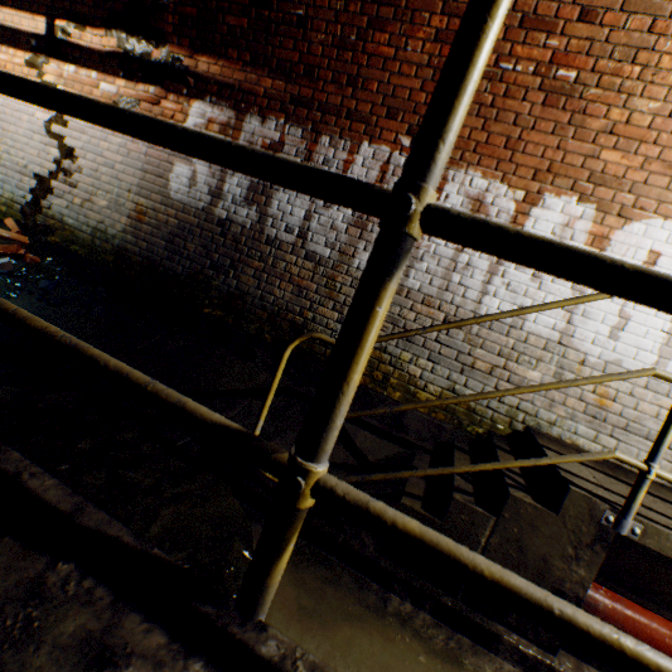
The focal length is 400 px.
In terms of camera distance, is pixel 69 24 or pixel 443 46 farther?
pixel 69 24

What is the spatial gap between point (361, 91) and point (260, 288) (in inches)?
83.6

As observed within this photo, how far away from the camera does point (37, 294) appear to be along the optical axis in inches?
169

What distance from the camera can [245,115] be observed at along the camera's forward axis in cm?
413

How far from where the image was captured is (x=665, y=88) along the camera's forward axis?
9.46 feet

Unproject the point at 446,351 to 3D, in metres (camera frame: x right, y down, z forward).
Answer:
(1.01, 0.13, 3.68)

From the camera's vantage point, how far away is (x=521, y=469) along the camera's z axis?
9.06 feet

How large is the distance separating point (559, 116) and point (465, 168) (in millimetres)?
779

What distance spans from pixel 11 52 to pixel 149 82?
7.70 ft

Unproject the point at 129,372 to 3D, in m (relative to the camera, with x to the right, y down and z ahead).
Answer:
(-0.39, 0.07, 0.76)

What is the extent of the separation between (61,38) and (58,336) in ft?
19.8

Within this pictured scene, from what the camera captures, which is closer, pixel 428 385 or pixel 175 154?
pixel 428 385

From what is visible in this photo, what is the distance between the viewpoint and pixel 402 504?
2421 millimetres

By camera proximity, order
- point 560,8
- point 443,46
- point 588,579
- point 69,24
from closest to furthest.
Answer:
1. point 588,579
2. point 560,8
3. point 443,46
4. point 69,24

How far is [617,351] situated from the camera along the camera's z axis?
3293 millimetres

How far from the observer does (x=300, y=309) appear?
4.07 m

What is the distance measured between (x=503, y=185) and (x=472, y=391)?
1813 mm

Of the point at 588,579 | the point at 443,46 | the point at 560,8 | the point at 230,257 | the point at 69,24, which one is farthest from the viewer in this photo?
the point at 69,24

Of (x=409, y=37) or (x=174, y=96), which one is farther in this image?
(x=174, y=96)

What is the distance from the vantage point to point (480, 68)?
576 millimetres

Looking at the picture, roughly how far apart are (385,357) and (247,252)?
1.81 metres

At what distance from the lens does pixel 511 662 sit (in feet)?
7.29

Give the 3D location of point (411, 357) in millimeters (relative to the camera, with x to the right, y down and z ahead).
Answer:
(705, 189, 3772)
